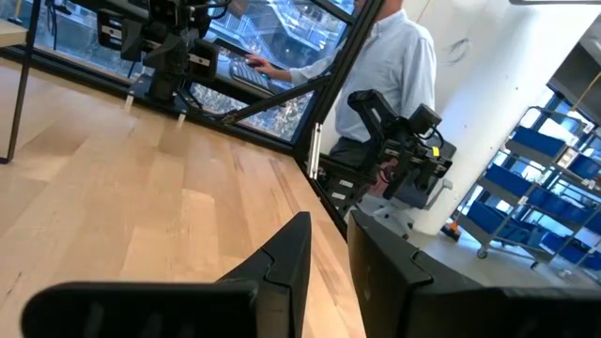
Q1. Depth estimate for pixel (x=351, y=302), please. Answer in feet. Number only.
A1. 1.3

Q2. What is the distance between the camera and pixel (x=511, y=67) (feet)? Number only.
A2. 9.9

Q3. Work out how far pixel (x=532, y=125) is from the camera's viewpoint. Answer in feet. Number only.
A3. 11.4

Q4. What's the depth of pixel (x=577, y=85) in this frame (feet)? Number only.
A4. 11.4

Q5. Give the depth of pixel (x=42, y=61) relative to the camera. Answer in feet. Number only.
A5. 1.8

Q6. distance camera pixel (x=69, y=277)
Answer in feet. Number only.
A6. 0.8

Q7. How far would I have to move to get from pixel (x=532, y=125) to pixel (x=69, y=277) in a straight line (feet)? Number only.
A7. 14.3

Q8. Report the depth value at pixel (x=517, y=169). Answer in feet. Number only.
A8. 11.0

